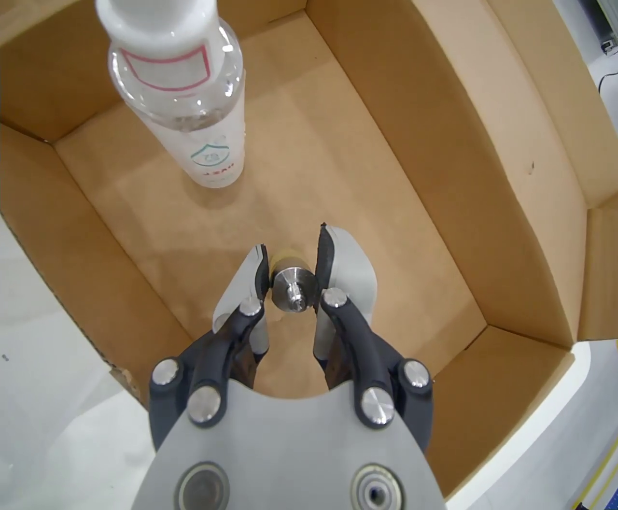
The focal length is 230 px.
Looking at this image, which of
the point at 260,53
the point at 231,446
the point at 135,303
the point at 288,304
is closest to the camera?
the point at 231,446

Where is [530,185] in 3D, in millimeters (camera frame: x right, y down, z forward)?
(151, -38, 141)

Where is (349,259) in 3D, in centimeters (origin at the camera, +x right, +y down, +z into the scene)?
(2.2, 0.7, 10.4)

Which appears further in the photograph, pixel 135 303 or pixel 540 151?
pixel 540 151

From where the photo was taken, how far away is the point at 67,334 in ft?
0.47

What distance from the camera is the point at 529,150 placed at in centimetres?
15.5

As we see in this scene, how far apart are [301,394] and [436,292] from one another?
13.8 centimetres

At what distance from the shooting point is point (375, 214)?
18.1cm

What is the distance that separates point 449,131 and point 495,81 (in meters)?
0.06

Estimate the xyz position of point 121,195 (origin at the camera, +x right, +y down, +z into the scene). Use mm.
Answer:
(-117, -30, 147)

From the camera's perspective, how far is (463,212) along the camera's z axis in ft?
0.54

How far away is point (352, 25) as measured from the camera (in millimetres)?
146

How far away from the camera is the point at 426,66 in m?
0.13

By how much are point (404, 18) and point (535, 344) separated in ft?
0.80

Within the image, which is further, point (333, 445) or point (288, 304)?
point (288, 304)

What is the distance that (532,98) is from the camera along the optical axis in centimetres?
19.9

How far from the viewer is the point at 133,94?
0.209ft

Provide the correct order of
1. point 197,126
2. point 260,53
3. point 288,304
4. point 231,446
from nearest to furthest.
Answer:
point 231,446, point 197,126, point 288,304, point 260,53

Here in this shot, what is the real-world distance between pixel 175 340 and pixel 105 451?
101 mm

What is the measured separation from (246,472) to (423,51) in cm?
19.3

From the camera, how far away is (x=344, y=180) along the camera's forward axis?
17.6cm

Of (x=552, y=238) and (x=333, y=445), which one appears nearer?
(x=333, y=445)

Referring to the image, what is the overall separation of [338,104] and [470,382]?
242mm
